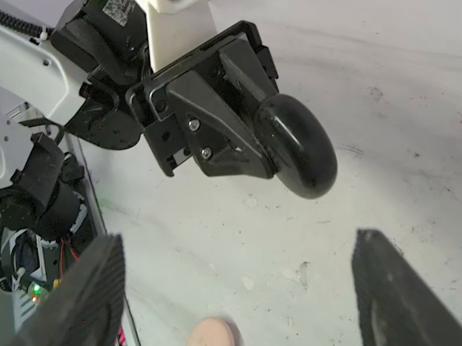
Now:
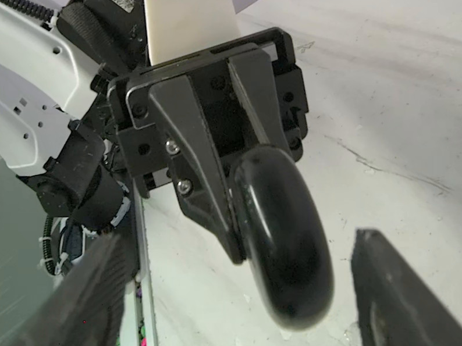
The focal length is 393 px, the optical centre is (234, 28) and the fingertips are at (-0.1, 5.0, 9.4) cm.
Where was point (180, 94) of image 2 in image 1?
[193, 84]
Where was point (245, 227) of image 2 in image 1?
[276, 146]
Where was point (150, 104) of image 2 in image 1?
[169, 98]
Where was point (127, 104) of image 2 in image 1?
[149, 103]
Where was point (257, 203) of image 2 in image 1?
[283, 124]
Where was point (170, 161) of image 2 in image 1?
[192, 137]
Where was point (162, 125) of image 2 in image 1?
[183, 111]
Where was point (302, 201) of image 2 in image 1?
[312, 120]
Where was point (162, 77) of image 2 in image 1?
[173, 76]
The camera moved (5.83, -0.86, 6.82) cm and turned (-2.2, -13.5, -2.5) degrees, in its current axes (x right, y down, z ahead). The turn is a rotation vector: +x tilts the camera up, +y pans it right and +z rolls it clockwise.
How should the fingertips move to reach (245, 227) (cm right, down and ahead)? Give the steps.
Match in image 1: (276, 146)
Lens distortion: small
Without the rotation = (276, 146) rotated by (2.2, 13.5, 2.5) degrees = (368, 139)
Disparity in x = 368 − 245 = 123 px
Pixels from centre = 368 − 234 = 134 px
Depth = (focal length × move right − pixels from centre × move ahead) / disparity = (393 × 5.83 − 134 × 6.82) / 123 = (2291.19 − 913.88) / 123 = 1377.31 / 123 = 11.2 cm
Right of the camera ≈ 0.3 cm
Down from the camera ≈ 5.3 cm
Offset = (right, down, depth) − fingertips = (0.3, 5.3, 11.2) − (-0.1, 5.0, 9.4) = (0.4, 0.3, 1.8) cm
Would closing now pinch that exact spot? maybe
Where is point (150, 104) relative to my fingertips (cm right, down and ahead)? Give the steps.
Match in image 1: (169, 98)
Lens distortion: small
Without the rotation = (169, 98) rotated by (2.2, 13.5, 2.5) degrees = (260, 81)
Disparity in x = 260 − 150 = 110 px
Pixels from centre = 260 − 234 = 26 px
Depth = (focal length × move right − pixels from centre × move ahead) / disparity = (393 × 5.83 − 26 × 6.82) / 110 = (2291.19 − 177.32) / 110 = 2113.87 / 110 = 19.2 cm
Right of the camera ≈ -4.1 cm
Down from the camera ≈ 3.5 cm
Offset = (right, down, depth) − fingertips = (-4.1, 3.5, 19.2) − (-0.1, 5.0, 9.4) = (-4.0, -1.5, 9.8) cm
Would closing now pinch that exact spot? no
